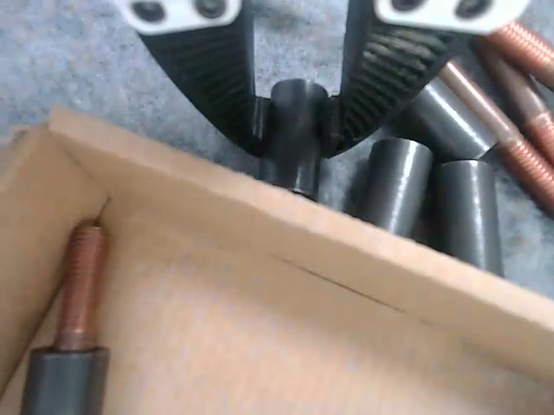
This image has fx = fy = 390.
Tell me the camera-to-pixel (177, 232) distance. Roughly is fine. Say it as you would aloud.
Thirteen centimetres.
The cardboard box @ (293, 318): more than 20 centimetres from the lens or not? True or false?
False.
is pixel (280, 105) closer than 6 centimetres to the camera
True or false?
False.
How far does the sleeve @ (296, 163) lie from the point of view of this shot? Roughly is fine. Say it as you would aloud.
Twelve centimetres.
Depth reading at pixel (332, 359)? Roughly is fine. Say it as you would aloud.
Twelve centimetres.
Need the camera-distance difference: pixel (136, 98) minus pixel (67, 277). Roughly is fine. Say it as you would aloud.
Three centimetres.
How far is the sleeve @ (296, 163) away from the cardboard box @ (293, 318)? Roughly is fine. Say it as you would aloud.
Five centimetres.
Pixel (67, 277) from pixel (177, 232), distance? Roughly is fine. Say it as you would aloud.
Three centimetres.
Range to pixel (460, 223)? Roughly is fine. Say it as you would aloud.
Twelve centimetres.
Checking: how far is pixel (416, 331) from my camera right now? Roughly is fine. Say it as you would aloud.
Twelve centimetres.
